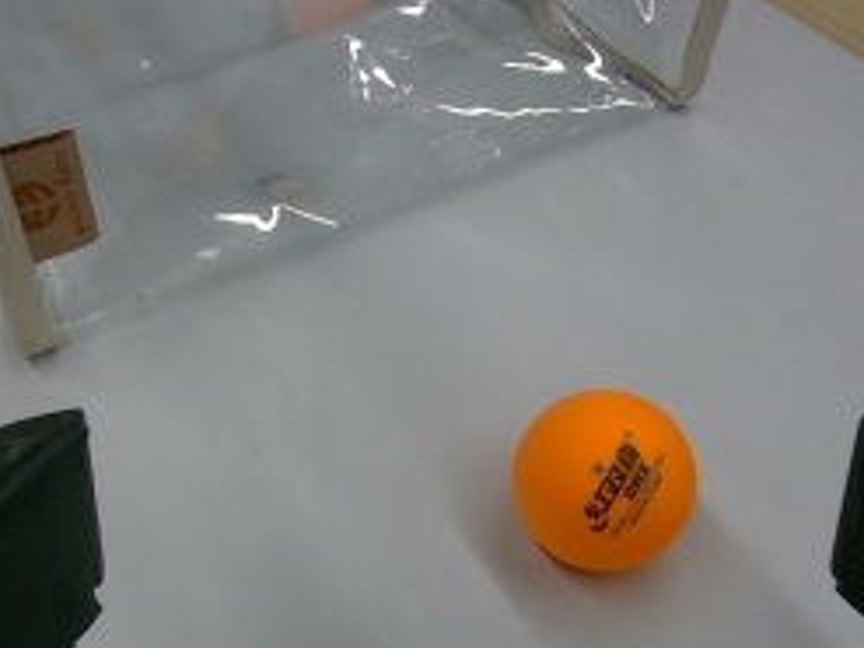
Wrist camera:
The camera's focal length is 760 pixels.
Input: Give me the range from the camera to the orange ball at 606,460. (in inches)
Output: Depth: 6.0 in.
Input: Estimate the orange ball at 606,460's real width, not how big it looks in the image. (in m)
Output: Maybe 0.037 m.
